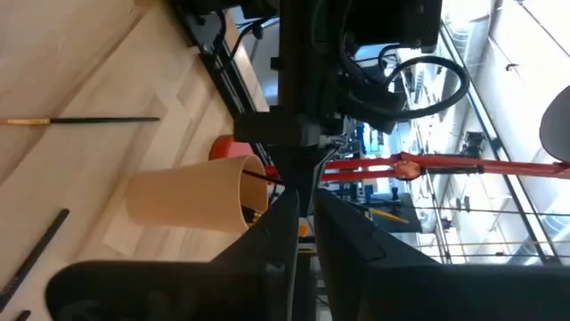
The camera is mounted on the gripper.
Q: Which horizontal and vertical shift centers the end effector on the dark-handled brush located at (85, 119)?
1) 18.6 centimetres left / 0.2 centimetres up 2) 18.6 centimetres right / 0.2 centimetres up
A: 1) 18.6 centimetres left / 0.2 centimetres up
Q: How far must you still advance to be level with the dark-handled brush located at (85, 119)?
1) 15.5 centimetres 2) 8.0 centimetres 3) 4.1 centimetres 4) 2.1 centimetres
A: 1) 15.5 centimetres
